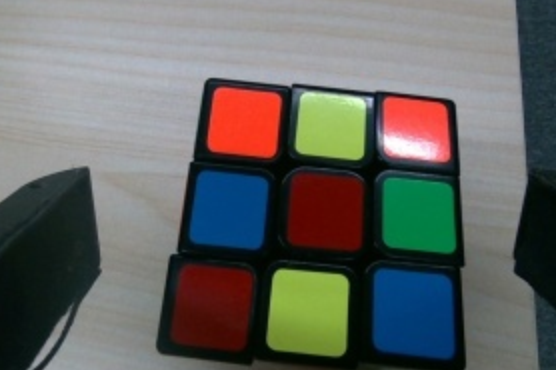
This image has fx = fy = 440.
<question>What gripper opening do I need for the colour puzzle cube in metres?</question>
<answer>0.058 m, roughly.</answer>
